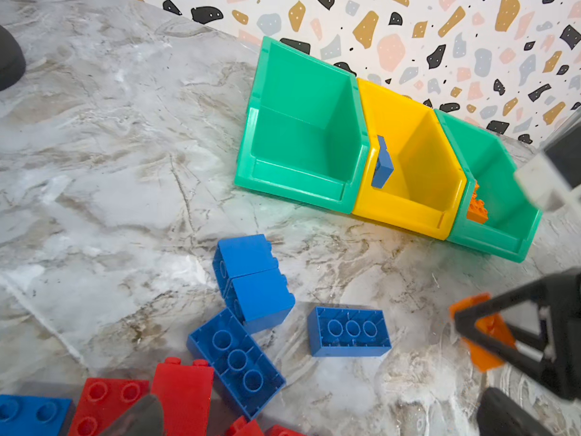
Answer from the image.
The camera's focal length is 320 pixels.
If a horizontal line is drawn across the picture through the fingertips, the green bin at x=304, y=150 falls above it.
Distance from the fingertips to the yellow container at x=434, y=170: 353 mm.
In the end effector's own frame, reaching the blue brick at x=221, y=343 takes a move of 65 mm to the left, 72 mm down and 95 mm forward.
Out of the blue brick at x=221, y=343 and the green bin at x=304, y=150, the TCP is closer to the blue brick.
